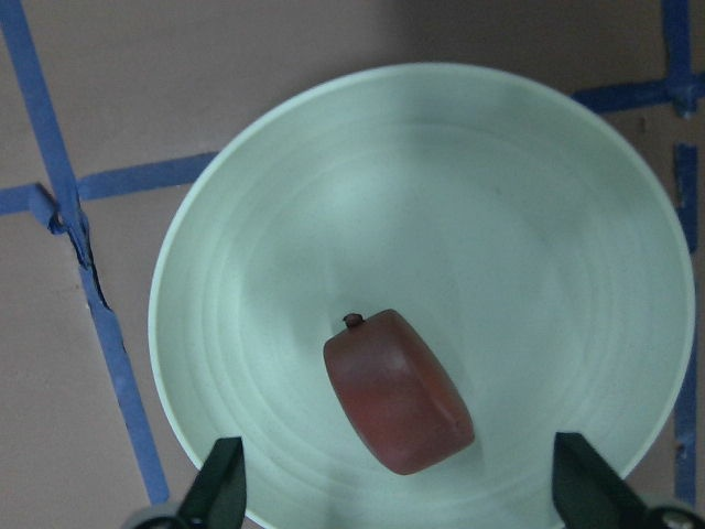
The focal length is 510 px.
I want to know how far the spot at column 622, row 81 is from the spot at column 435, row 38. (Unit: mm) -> 72 mm
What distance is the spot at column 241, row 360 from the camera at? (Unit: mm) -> 205 mm
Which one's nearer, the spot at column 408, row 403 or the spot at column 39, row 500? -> the spot at column 408, row 403
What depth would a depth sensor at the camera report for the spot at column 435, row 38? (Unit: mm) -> 186 mm
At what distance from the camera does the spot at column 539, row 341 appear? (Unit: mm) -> 208 mm
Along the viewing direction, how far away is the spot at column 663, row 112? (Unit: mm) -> 194 mm
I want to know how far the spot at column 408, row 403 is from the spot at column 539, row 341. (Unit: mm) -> 67 mm
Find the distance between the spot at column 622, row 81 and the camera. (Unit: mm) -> 191 mm
